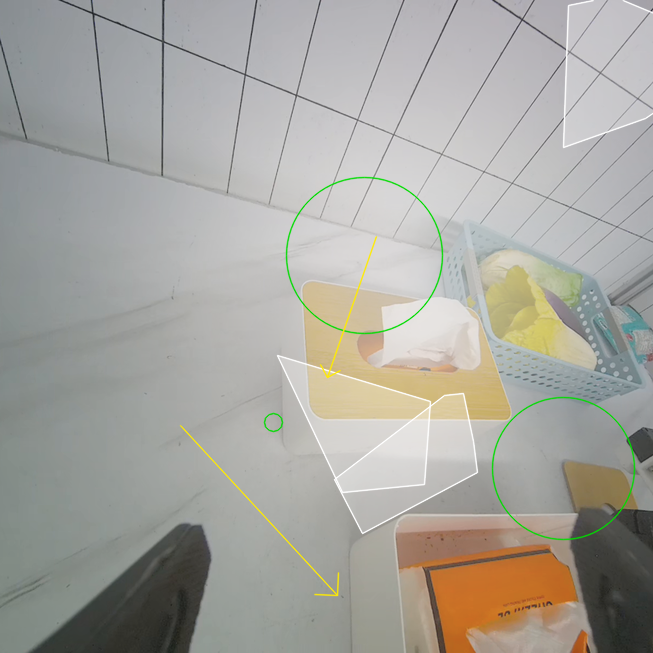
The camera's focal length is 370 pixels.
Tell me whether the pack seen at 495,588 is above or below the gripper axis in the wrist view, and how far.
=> down 20.4 cm
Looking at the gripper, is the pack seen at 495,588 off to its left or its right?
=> right
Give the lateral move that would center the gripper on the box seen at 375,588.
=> right 0.4 cm
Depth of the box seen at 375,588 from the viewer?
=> 26.9 cm
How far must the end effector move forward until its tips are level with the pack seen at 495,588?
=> 10.4 cm
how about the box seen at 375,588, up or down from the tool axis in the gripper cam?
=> down
